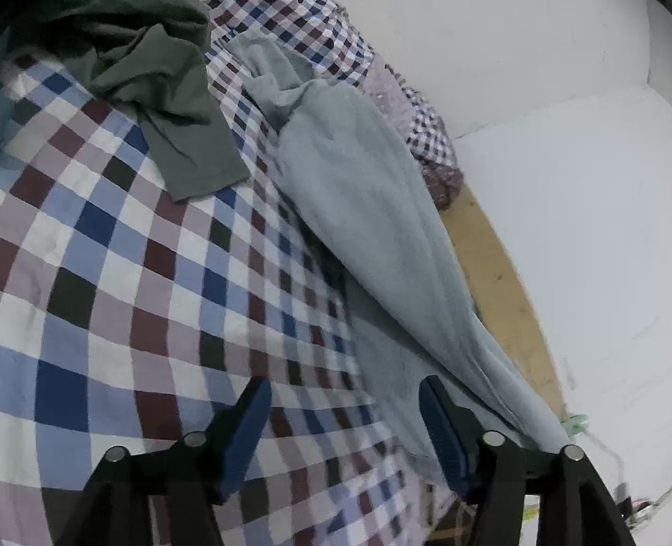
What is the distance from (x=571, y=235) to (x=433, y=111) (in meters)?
0.75

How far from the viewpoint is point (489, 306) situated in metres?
0.95

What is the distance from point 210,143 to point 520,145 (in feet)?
4.97

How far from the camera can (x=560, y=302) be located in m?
0.85

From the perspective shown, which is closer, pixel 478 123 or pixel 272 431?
pixel 272 431

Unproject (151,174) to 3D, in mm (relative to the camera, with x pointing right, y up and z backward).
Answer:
(-135, 76, -175)

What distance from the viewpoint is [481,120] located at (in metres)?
1.27

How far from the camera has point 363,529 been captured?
189 millimetres

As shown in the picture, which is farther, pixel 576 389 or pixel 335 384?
pixel 576 389

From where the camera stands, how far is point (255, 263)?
0.25 meters

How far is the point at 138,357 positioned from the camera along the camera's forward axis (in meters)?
0.12

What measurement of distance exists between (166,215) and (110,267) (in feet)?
0.22

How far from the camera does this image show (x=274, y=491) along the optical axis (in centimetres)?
13.9

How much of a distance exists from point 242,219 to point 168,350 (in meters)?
0.15

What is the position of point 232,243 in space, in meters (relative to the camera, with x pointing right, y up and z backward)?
(-0.086, 0.026, -0.231)

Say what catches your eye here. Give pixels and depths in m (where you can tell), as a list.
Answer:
- dark green shirt (159, 87)
- checked bed sheet (111, 281): 0.120 m
- light blue-grey garment (367, 215)
- white wall (585, 215): 0.895 m

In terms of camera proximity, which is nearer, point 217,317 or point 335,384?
point 217,317

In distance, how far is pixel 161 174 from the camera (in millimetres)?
183
